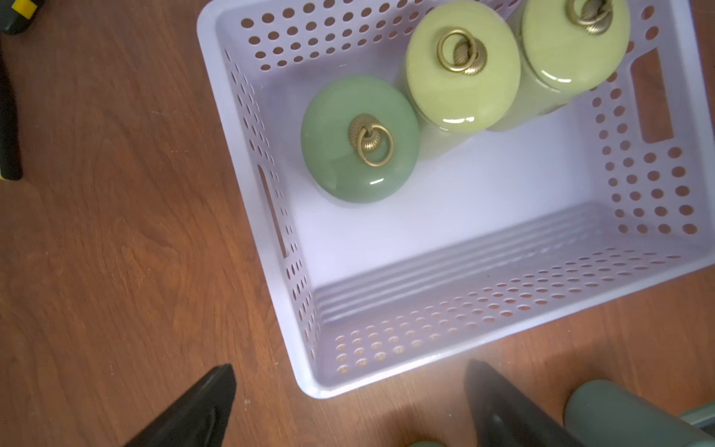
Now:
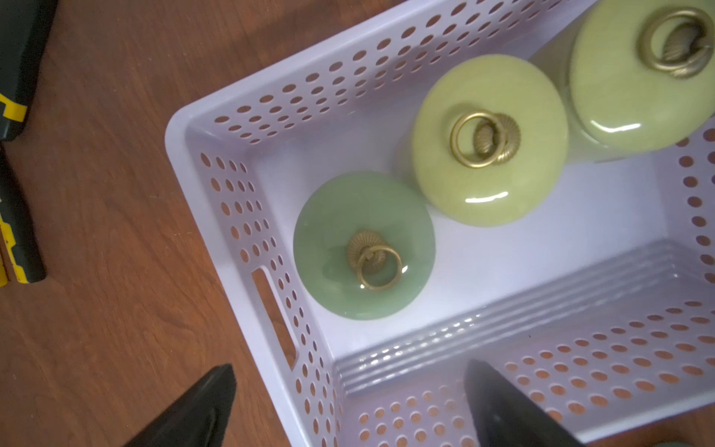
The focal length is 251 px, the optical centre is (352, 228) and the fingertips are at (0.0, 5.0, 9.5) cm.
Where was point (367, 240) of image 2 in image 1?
[366, 121]
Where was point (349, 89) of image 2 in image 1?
[354, 33]
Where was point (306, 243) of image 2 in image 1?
[313, 128]
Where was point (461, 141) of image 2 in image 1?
[445, 51]
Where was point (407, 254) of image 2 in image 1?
[397, 141]
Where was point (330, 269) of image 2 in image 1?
[333, 150]
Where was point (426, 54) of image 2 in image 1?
[418, 16]
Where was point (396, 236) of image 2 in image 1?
[390, 124]
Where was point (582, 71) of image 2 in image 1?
[530, 22]
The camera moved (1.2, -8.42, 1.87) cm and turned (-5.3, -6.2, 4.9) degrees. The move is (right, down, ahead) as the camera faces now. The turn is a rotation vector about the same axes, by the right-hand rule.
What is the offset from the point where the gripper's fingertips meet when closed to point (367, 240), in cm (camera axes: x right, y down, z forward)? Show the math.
Match in image 1: (366, 121)
Lens distortion: small
Corrected for the turn = (366, 121) rotated by (5.3, 6.2, -4.9) degrees = (384, 89)
Shift in y = 89 - 240 = -151 px
Pixels from centre = 89 - 228 = -139 px
Depth = (focal length * move down - pixels from centre * move ahead) / shift = (251 * (-8.42) - (-139) * 1.87) / (-151) = (-2113.42 - (-259.93)) / (-151) = -1853.49 / (-151) = 12.3 cm
Right of the camera = (x - centre x) * depth / focal length = (367 - 352) * 12.3 / 251 = 0.7 cm
Down from the camera = (y - centre y) * depth / focal length = (240 - 228) * 12.3 / 251 = 0.6 cm
From the fingertips = (right, down, depth) - fingertips = (0.7, 0.6, 12.3) - (0.0, 5.0, 9.5) = (0.7, -4.4, 2.8) cm
Would closing now pinch that exact spot? no
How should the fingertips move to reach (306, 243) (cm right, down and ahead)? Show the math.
Match in image 1: (313, 128)
Lens distortion: small
Corrected for the turn = (313, 128) rotated by (5.3, 6.2, -4.9) degrees = (330, 104)
Shift in y = 104 - 243 = -139 px
Pixels from centre = 104 - 228 = -124 px
Depth = (focal length * move down - pixels from centre * move ahead) / shift = (251 * (-8.42) - (-124) * 1.87) / (-139) = (-2113.42 - (-231.88)) / (-139) = -1881.54 / (-139) = 13.5 cm
Right of the camera = (x - centre x) * depth / focal length = (306 - 352) * 13.5 / 251 = -2.5 cm
Down from the camera = (y - centre y) * depth / focal length = (243 - 228) * 13.5 / 251 = 0.8 cm
From the fingertips = (right, down, depth) - fingertips = (-2.5, 0.8, 13.5) - (0.0, 5.0, 9.5) = (-2.5, -4.2, 4.0) cm
Would closing now pinch that exact spot? no
